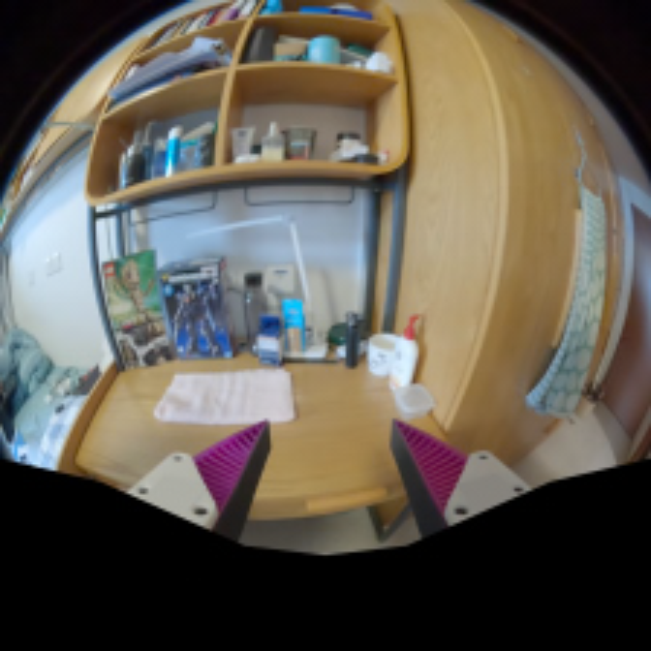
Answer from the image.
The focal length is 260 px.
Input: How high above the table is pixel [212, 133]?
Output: 65.2 cm
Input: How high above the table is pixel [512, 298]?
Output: 32.5 cm
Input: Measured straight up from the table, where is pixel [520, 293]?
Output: 33.5 cm
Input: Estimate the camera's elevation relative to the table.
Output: 43.9 cm
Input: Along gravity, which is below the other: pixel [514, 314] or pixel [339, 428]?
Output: Pixel [339, 428]
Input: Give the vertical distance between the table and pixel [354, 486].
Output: 0.0 cm
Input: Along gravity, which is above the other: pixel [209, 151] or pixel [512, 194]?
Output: Pixel [209, 151]
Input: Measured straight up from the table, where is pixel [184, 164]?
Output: 58.2 cm
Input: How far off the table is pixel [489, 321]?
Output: 28.3 cm
